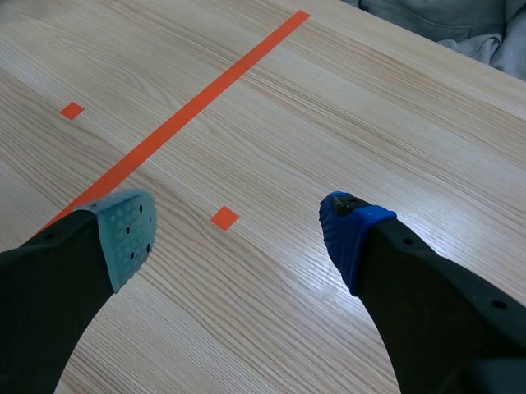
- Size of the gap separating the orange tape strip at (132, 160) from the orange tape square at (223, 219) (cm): 9.8
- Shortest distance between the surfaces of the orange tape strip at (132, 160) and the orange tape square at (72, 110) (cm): 8.0
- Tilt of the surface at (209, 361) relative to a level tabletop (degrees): 0
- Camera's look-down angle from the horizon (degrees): 61
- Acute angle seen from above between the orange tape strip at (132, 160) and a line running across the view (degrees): 53
